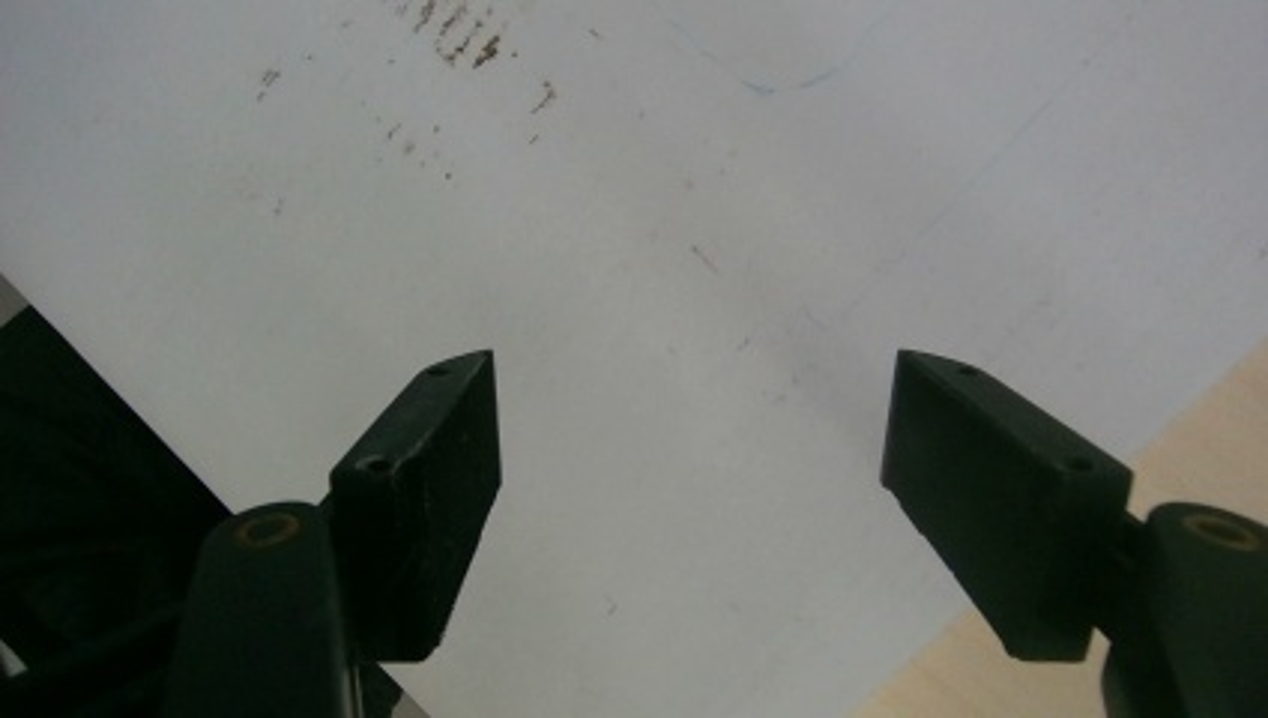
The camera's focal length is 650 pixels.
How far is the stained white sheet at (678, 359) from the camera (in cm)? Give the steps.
Real size ~ 50.3 cm
Edges: (88, 359), (1236, 359)
Apparent size = 1236 - 88 = 1148 px
Depth = focal length * real size / apparent size = 650 * 50.3 / 1148 = 28.5 cm
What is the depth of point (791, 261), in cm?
27.1
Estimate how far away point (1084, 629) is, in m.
0.070
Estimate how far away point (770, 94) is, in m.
0.269
